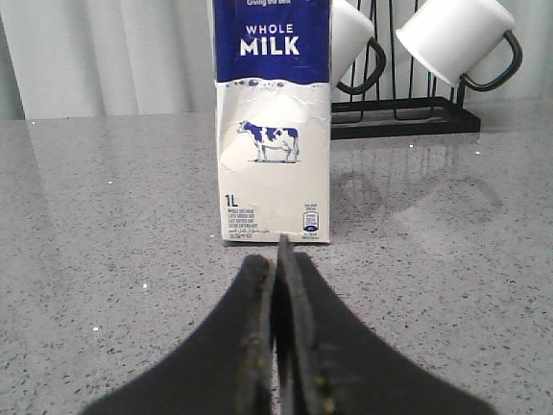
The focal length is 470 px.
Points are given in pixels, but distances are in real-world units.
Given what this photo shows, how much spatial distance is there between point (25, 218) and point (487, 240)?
1.163 feet

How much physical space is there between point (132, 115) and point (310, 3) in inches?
19.82

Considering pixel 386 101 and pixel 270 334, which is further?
pixel 386 101

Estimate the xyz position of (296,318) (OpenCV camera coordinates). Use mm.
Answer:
(4, 20, 88)

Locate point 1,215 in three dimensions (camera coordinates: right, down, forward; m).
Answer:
(-0.231, 0.007, 0.398)

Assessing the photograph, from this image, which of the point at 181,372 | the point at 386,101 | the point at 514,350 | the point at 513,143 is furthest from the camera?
the point at 386,101

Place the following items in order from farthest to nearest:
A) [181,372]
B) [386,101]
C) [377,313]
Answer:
[386,101]
[377,313]
[181,372]

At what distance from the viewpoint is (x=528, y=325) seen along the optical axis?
0.799 feet

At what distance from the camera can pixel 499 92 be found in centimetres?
71.3

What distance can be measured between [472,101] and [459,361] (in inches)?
21.23

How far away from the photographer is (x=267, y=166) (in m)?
0.299

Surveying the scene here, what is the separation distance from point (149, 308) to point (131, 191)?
18.6 centimetres

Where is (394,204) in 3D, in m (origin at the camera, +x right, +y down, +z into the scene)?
(0.094, -0.003, 0.379)

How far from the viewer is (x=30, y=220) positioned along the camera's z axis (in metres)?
0.386

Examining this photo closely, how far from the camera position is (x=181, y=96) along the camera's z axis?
703 mm

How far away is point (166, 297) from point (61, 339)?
0.058m

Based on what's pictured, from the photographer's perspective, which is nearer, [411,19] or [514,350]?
[514,350]

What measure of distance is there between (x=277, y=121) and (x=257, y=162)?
0.030m

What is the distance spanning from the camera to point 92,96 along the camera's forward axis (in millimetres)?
703

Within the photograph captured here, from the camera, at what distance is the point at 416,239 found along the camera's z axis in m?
0.326

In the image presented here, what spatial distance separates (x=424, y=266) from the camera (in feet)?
0.969

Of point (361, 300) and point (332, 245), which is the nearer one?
point (361, 300)

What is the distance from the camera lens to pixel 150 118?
676 mm
